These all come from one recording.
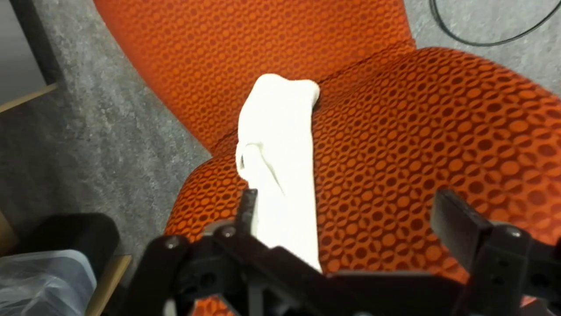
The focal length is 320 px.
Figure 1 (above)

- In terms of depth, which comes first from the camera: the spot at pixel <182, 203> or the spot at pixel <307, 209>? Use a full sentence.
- Of the spot at pixel <182, 203> and the spot at pixel <307, 209>, the camera is closer to the spot at pixel <307, 209>.
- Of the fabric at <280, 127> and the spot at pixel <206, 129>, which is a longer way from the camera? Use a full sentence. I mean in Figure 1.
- Between the fabric at <280, 127> and the spot at pixel <206, 129>, the more distant from the lens is the spot at pixel <206, 129>.
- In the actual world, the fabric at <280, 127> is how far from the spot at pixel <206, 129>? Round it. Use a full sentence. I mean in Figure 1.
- The estimated distance from the spot at pixel <206, 129> to the fabric at <280, 127> is 11 in.
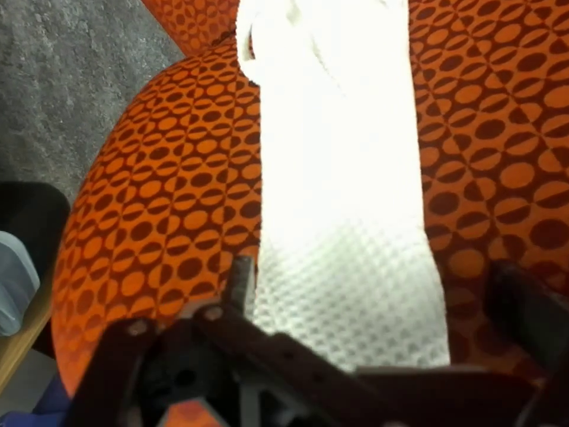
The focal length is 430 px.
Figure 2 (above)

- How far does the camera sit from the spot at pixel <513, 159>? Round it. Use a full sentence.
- The camera sees the spot at pixel <513, 159> at a depth of 7 in.
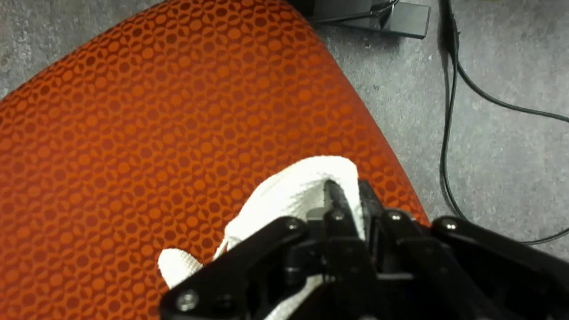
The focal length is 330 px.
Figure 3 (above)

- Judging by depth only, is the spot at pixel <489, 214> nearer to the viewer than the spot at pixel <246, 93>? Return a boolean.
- False
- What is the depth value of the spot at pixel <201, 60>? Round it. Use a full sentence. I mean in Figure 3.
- In camera coordinates, the spot at pixel <201, 60> has a depth of 14 in.
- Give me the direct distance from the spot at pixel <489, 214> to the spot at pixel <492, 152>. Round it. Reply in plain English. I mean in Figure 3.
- Straight-line distance, the spot at pixel <489, 214> to the spot at pixel <492, 152>: 6 in.
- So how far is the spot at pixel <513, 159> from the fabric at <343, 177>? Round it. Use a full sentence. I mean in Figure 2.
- Measured in 3D, the distance from the spot at pixel <513, 159> to the fabric at <343, 177> is 3 in.
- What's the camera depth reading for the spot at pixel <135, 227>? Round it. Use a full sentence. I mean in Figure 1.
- Relative to the camera, the spot at pixel <135, 227> sits at a depth of 60 in.
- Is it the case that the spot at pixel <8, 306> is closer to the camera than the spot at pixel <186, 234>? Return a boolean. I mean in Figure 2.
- False
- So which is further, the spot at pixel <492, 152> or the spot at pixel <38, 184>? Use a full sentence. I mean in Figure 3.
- Comparing the spot at pixel <492, 152> with the spot at pixel <38, 184>, the object at greater depth is the spot at pixel <492, 152>.
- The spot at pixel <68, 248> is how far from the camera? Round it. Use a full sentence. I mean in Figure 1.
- The distance from the camera to the spot at pixel <68, 248> comes out to 50 in.
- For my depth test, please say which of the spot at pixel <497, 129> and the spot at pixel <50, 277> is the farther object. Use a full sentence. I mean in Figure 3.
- Of the spot at pixel <497, 129> and the spot at pixel <50, 277>, the camera is farther from the spot at pixel <497, 129>.
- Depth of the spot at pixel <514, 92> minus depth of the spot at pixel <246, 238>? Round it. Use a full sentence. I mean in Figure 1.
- Depth-wise, the spot at pixel <514, 92> exceeds the spot at pixel <246, 238> by 7 in.
